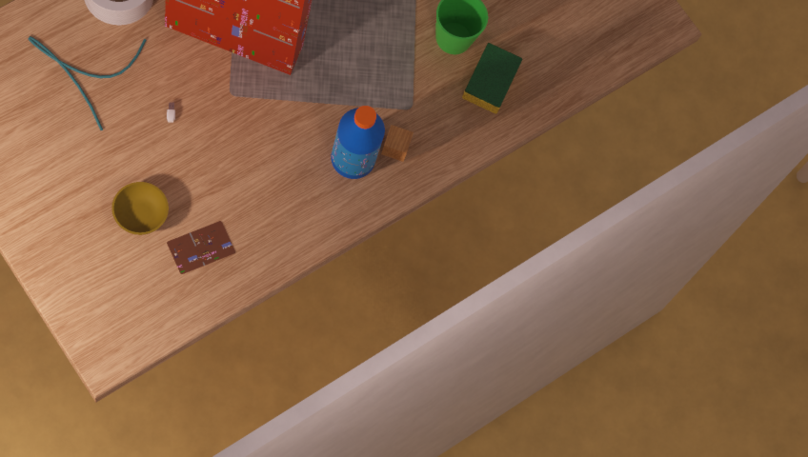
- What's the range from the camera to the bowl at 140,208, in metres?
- 2.61 metres.
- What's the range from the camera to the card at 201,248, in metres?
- 2.60 metres.
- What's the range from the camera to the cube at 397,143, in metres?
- 2.66 metres.
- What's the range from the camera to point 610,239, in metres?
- 2.30 metres.
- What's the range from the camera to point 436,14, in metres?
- 2.69 metres.
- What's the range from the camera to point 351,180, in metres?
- 2.67 metres.
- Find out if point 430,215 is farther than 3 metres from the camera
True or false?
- True.
